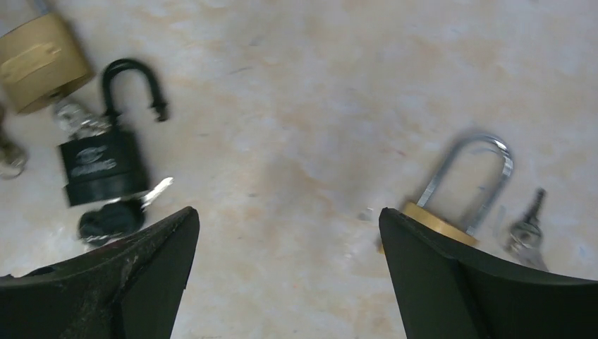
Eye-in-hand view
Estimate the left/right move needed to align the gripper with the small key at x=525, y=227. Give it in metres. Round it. About 0.17 metres right.
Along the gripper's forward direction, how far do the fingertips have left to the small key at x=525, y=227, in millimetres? It's 33 millimetres.
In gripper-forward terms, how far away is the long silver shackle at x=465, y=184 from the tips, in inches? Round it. Roughly 2 inches.
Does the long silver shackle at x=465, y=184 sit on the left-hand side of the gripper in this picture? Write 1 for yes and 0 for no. 0
